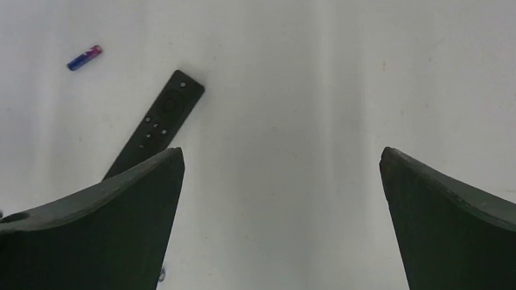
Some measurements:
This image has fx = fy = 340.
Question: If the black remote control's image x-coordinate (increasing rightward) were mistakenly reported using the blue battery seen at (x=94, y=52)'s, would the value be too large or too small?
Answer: too small

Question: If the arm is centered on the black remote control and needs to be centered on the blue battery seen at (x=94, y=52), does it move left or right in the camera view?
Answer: left

